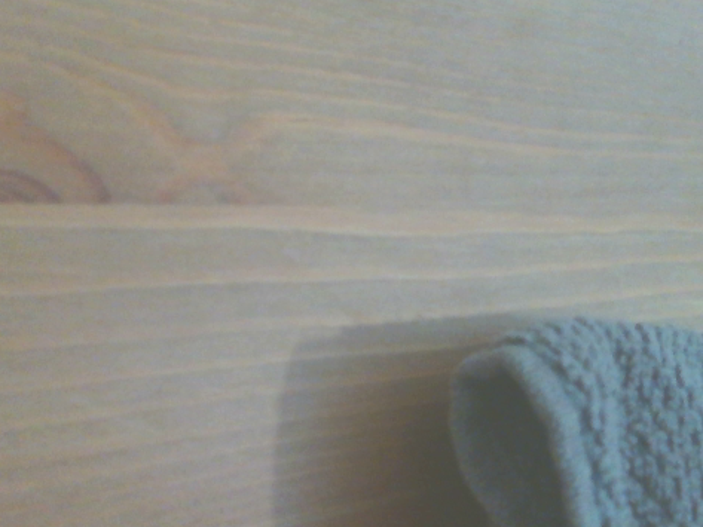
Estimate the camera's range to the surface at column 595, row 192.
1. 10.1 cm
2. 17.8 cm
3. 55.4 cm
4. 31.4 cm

2.

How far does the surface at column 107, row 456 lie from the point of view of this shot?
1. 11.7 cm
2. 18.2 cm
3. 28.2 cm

1.

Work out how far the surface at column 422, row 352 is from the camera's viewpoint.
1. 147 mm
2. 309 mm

1.

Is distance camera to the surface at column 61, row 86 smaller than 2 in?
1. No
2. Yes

1.

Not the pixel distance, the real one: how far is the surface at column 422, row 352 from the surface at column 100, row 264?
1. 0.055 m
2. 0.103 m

1.

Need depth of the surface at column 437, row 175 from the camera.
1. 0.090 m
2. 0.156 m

2.

